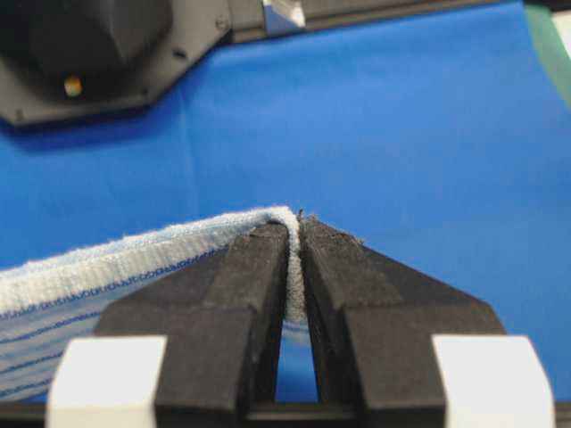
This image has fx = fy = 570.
depth of pixel x=44, y=111
A rough figure will do. Reply in plain English. Looks like 36 cm.
depth of pixel x=138, y=328
A rough figure will do. Reply in plain English. Looks like 9 cm.
depth of pixel x=426, y=28
A rough figure will do. Reply in plain English. Looks like 40 cm.
depth of pixel x=101, y=44
A rough figure will do. Reply in plain English. Looks like 35 cm.
depth of pixel x=345, y=55
A rough figure will do. Reply in plain English. Looks like 39 cm.
depth of pixel x=563, y=316
A rough figure will do. Reply in plain English. Looks like 29 cm.
